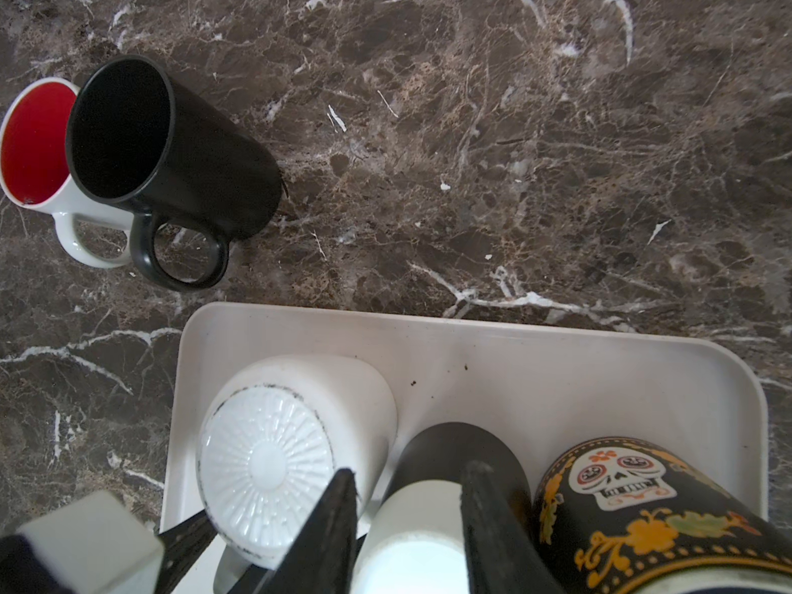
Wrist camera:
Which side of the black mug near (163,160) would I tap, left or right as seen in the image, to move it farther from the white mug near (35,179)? left
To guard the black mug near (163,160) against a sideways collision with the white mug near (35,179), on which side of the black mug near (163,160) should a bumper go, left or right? left
